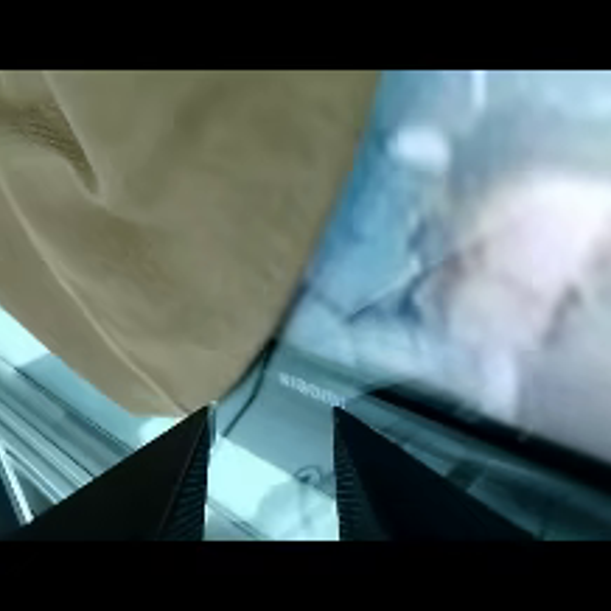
Q1. Distance from camera: which is greater, the point at (573, 379) or the point at (455, 421)?
A1. The point at (455, 421) is the more distant one.

Q2. The point at (234, 96) — depth?
A2. Depth: 18.1 centimeters.

Q3. Find out if the point at (74, 514) is farther than 5 centimeters from the camera
A3. Yes

Q4. Need depth of the point at (43, 522) from the camera.
A4. Looks like 12.2 centimeters.

Q5. Compared with the point at (248, 206), is the point at (455, 267) closer to the camera?
A5. Yes

